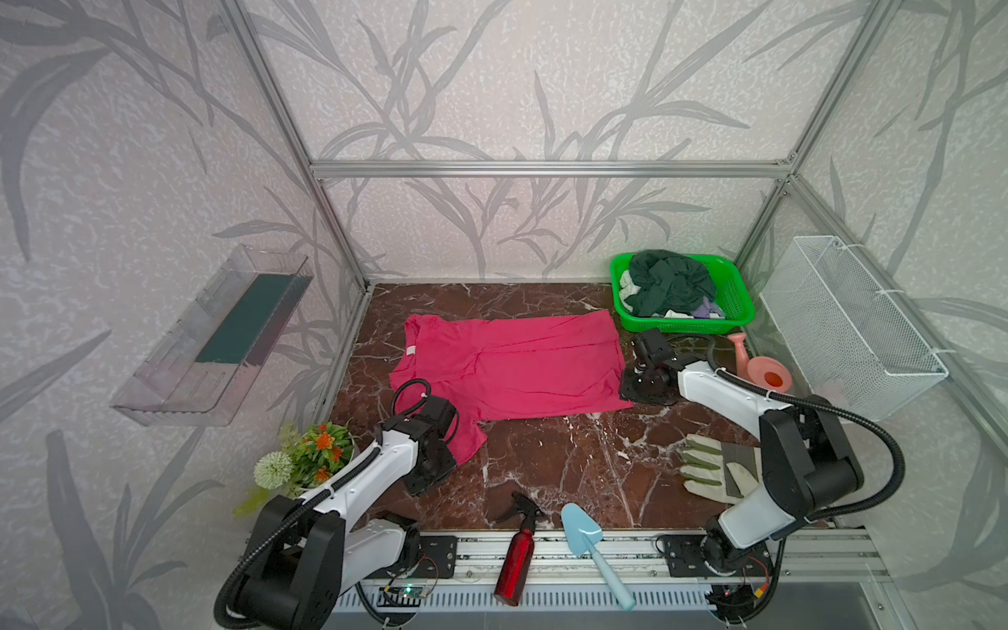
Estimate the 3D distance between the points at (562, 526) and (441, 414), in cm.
33.8
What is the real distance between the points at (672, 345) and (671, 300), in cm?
12.8
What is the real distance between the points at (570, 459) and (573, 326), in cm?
37.9
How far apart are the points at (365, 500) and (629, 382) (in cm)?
56.5
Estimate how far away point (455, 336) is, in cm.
108.6
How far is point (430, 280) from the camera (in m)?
1.279
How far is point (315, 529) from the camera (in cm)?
41.4
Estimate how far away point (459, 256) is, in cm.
120.9
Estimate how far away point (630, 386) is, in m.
0.848
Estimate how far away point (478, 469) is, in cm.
86.2
